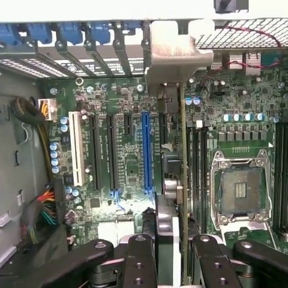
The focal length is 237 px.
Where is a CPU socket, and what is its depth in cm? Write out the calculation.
Location: (239, 189)
Edge pixels: (239, 157), (241, 220)
Span in the image = sqrt((241 - 239)**2 + (220 - 157)**2) = 63 px
Actual span ~ 7.9 cm
Distance from the camera = focal length * actual span / span in the image = 237 * 7.9 / 63 = 29.7 cm
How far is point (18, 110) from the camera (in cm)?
21.1
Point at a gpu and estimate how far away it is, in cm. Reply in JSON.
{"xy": [169, 224], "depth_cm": 11.9}
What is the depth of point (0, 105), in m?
0.201
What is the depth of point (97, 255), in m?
0.091
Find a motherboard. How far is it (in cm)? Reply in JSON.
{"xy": [114, 96], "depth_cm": 27.7}
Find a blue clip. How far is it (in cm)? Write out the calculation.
Location: (69, 33)
Edge pixels: (60, 34), (81, 33)
Span in the image = sqrt((81 - 60)**2 + (34 - 33)**2) = 21 px
Actual span ~ 1.4 cm
Distance from the camera = focal length * actual span / span in the image = 237 * 1.4 / 21 = 15.8 cm
